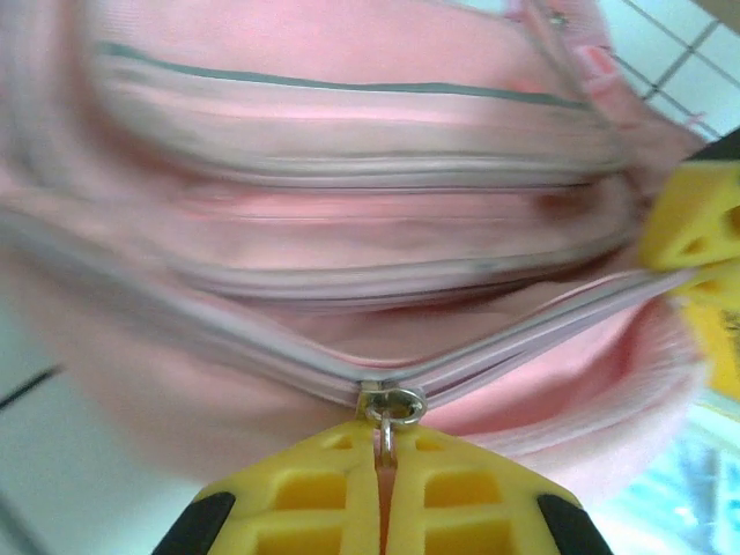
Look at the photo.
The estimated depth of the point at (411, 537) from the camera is 6 cm.
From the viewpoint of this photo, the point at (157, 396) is 13 cm away.
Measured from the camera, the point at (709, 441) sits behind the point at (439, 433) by 16 cm.
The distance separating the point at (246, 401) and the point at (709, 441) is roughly 25 cm.
